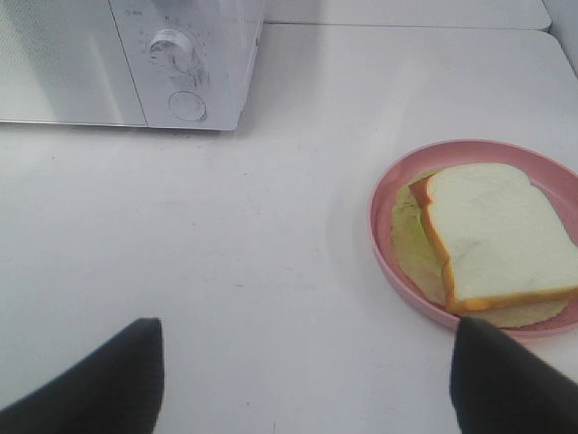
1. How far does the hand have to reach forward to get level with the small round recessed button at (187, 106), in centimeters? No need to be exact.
about 41 cm
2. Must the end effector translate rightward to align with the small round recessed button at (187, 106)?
no
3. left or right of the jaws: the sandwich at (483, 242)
right
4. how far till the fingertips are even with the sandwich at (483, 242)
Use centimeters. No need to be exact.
about 25 cm
